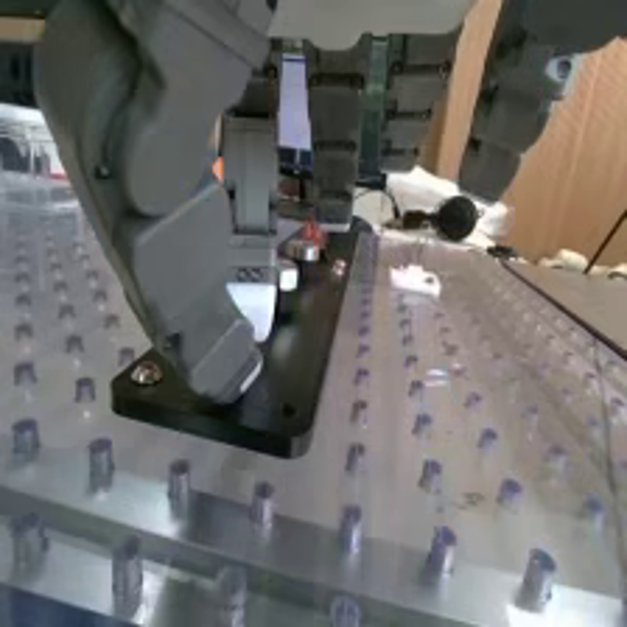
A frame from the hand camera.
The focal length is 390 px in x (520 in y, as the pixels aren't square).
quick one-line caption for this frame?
Grey robot fingers are at a black plate on a clear surface with a regular grid of holes or pegs.
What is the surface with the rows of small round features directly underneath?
the black plate
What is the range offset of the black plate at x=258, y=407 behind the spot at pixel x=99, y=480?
1.0 inches
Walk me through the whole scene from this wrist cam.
Grey jointed robot fingers reach down from the top of the frame around a black plate with metal screws in it. The plate sits on a clear, shiny surface covered in rows of small holes or pegs. Behind it there's a cluttered background with some white material, a round black object and wood-toned panels.
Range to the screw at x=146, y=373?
5.3 inches
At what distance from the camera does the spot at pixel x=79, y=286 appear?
8.6 inches
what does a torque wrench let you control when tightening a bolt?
how much torque is applied
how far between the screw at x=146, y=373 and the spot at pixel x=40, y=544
2.2 inches
